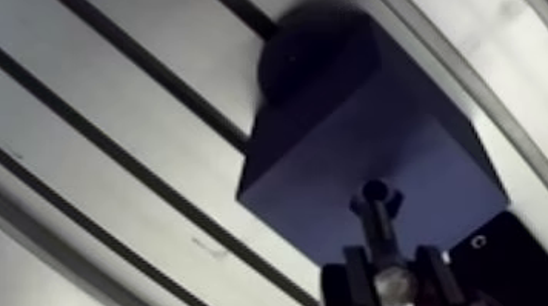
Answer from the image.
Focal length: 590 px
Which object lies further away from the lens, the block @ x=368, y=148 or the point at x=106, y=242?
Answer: point at x=106, y=242
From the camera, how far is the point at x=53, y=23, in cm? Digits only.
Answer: 26.2
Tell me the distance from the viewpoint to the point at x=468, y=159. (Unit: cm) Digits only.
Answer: 20.4
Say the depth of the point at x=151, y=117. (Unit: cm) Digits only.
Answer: 28.3
